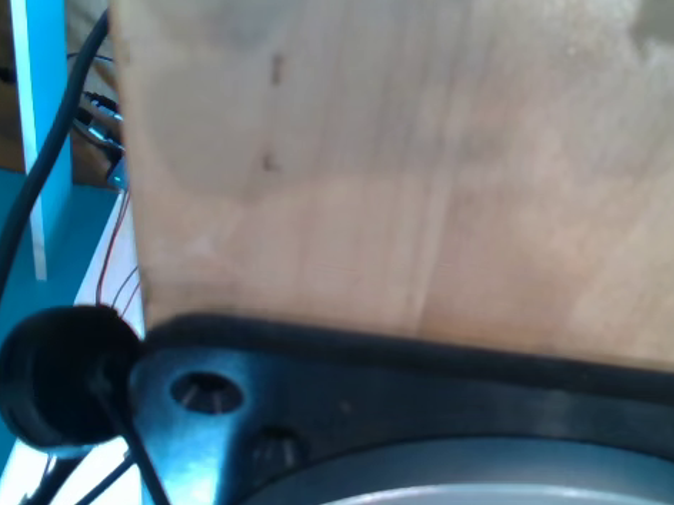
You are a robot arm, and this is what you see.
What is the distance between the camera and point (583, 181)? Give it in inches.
~4.4 in.
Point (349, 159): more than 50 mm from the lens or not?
Yes.
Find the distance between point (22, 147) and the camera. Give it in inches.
~42.0 in.
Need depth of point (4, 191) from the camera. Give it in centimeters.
~110.3 cm.
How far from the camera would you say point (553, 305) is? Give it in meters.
~0.129 m.
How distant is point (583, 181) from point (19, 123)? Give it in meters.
~1.019 m.
